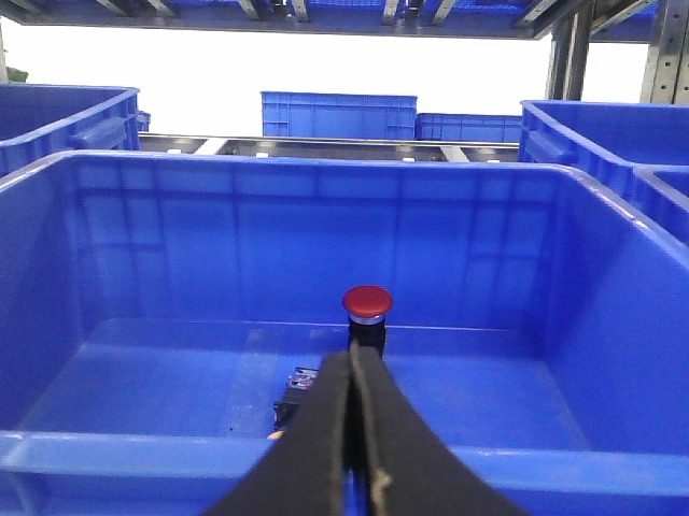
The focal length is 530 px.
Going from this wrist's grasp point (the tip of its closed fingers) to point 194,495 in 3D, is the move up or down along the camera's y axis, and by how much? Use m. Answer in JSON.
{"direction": "down", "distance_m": 0.044}

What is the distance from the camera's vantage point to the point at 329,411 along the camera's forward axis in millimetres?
86

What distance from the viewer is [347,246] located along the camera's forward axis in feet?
1.508

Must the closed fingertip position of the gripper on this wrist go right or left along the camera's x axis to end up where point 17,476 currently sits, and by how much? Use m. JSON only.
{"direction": "left", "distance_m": 0.098}

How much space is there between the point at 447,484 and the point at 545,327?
16.61 inches

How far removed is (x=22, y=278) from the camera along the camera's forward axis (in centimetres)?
37.8

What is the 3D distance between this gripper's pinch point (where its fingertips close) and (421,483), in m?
0.050

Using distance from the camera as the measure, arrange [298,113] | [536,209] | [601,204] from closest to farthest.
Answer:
1. [601,204]
2. [536,209]
3. [298,113]

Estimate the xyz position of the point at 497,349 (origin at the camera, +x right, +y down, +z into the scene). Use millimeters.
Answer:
(138, 92, 469)

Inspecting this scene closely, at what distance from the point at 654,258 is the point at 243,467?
0.859 feet

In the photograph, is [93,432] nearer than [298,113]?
Yes

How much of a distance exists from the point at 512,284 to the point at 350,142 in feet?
2.348

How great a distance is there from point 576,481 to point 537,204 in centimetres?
31.7

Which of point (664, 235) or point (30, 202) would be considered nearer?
point (664, 235)

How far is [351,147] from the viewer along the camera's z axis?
3.672 feet

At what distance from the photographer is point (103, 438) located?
16.8 centimetres

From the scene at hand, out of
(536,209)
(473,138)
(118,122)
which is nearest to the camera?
(536,209)

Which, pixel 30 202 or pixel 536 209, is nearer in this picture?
pixel 30 202

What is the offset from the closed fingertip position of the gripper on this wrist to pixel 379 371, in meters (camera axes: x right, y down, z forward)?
(0.004, -0.008, -0.016)

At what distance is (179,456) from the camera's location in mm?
165

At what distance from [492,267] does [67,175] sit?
1.190 feet

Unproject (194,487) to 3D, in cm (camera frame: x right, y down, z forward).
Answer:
(-4.4, 7.3, 16.1)

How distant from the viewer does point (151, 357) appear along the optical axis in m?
0.446

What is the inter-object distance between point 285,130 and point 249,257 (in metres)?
1.043

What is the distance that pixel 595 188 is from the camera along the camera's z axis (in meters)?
0.387

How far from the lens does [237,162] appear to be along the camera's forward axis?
43.0cm

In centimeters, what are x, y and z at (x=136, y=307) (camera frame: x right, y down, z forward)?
(-18.8, 5.7, 48.9)
